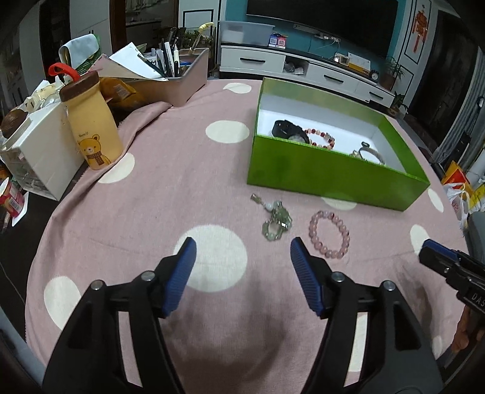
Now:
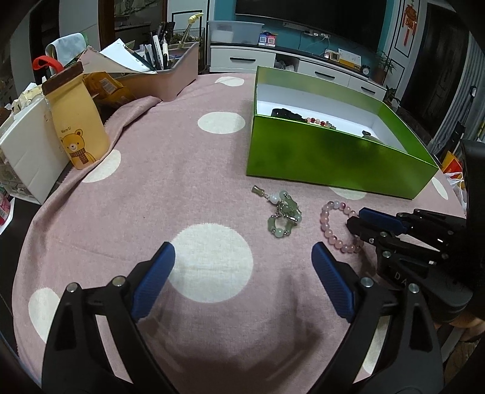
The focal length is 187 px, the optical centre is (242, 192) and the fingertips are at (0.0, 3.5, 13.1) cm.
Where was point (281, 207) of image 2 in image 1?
[275, 214]
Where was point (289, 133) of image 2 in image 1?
[285, 151]
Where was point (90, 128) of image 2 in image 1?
[105, 133]
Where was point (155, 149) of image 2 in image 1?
[166, 156]
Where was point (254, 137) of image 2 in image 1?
[255, 152]
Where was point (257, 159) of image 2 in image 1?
[257, 170]
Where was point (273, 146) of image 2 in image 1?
[270, 161]
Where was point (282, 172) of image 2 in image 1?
[279, 183]
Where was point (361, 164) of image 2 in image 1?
[351, 179]
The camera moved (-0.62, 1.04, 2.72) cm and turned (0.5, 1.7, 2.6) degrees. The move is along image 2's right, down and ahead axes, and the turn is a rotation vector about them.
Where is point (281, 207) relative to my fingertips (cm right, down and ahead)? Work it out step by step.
In image 1: (275, 214)
Lens distortion: small
With the camera's turn undone = (275, 214) rotated by (-0.5, -1.7, -2.6) degrees = (270, 214)
Disparity in x = 270 − 281 = -11 px
Pixels from centre = 270 − 242 = 28 px
Depth = (focal length × move right − pixels from centre × move ahead) / disparity = (187 × (-0.62) − 28 × 2.72) / (-11) = (-115.94 − 76.16) / (-11) = -192.1 / (-11) = 17.5 cm
Right of the camera = (x − centre x) × depth / focal length = (281 − 242) × 17.5 / 187 = 3.6 cm
Down from the camera = (y − centre y) × depth / focal length = (207 − 192) × 17.5 / 187 = 1.4 cm
From the fingertips = (right, down, depth) − fingertips = (3.6, 1.4, 17.5) − (0.0, 3.5, 13.1) = (3.6, -2.1, 4.4) cm
Between the fingers? no
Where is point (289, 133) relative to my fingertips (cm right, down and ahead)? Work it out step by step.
In image 1: (285, 151)
Lens distortion: too large to triangulate
Estimated depth ≈ 15.4 cm
Right of the camera ≈ 4.1 cm
Down from the camera ≈ -5.1 cm
From the fingertips = (right, down, depth) − fingertips = (4.1, -5.1, 15.4) − (0.0, 3.5, 13.1) = (4.1, -8.6, 2.3) cm
Between the fingers? no
